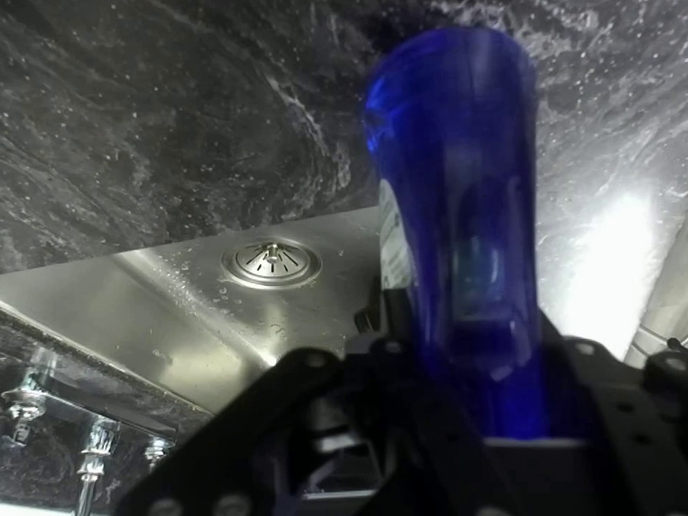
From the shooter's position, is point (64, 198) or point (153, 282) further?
point (153, 282)

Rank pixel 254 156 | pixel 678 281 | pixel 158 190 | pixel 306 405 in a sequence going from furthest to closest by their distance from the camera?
1. pixel 678 281
2. pixel 158 190
3. pixel 254 156
4. pixel 306 405

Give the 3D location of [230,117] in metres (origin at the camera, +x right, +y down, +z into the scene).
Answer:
(-0.050, -0.062, 0.235)

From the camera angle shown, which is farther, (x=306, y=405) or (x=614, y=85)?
(x=614, y=85)

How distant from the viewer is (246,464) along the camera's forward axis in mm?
88

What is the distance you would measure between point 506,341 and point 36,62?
206 millimetres

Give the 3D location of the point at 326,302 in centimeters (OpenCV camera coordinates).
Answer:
(-2.3, 5.9, 69.9)

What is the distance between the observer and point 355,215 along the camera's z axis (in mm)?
528

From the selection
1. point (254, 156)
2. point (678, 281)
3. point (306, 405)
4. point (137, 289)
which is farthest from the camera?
point (678, 281)

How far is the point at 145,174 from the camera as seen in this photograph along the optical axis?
268 mm

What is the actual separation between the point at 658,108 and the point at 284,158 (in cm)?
17.0

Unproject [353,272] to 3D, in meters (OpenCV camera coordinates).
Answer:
(0.012, 0.018, 0.631)

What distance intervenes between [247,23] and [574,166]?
0.167m

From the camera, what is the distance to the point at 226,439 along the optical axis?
0.094 meters

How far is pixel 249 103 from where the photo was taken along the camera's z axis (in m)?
0.227

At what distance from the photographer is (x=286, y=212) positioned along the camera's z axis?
29.4 cm

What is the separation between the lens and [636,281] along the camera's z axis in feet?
1.166

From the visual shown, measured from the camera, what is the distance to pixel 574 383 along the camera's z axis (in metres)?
0.109

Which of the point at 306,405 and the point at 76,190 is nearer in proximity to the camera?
the point at 306,405

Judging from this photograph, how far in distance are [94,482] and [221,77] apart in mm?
509

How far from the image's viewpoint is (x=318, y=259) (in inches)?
24.00

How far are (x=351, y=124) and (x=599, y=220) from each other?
0.159 meters

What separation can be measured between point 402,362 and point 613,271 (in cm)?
28.1
